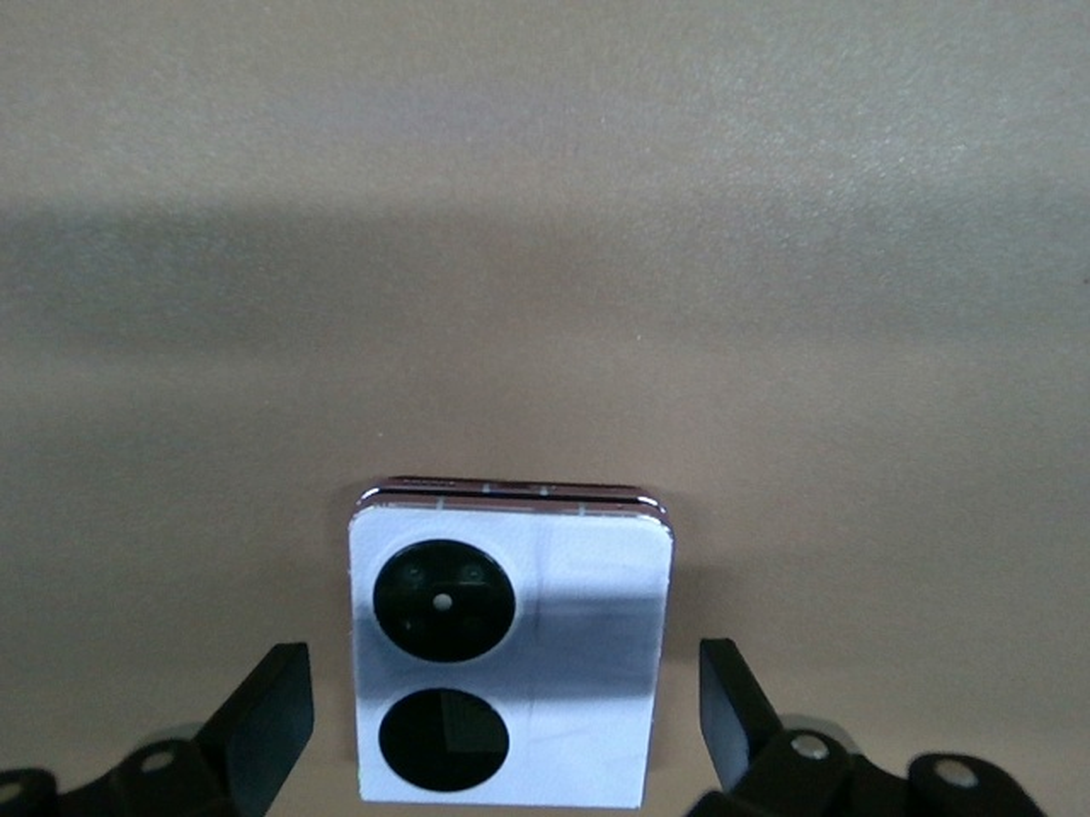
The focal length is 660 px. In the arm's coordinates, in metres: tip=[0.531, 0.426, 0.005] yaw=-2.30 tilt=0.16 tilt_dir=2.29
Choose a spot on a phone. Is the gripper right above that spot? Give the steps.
Phone: pixel (513, 671)
Where the gripper would land: (505, 650)
Error right in the picture ≈ 0.002 m
Error up in the picture ≈ 0.002 m
Picture right, in the arm's axes = (cos(yaw), sin(yaw)) = (cos(-2.30), sin(-2.30)) = (-0.666, -0.746)
Picture up, in the arm's axes = (-sin(yaw), cos(yaw)) = (0.746, -0.666)
Move = error right * picture right + error up * picture up = 0.002 * (-0.666, -0.746) + 0.002 * (0.746, -0.666) = (0.000, -0.003) m
Target = tip + move = (0.531, 0.426) + (0.000, -0.003) = (0.531, 0.423) m
Distance to move = sqrt(0.000^2 + (-0.003)^2) = 0.003 m
Lined up (within 0.02 m)? 0.003 < 0.02, so yes
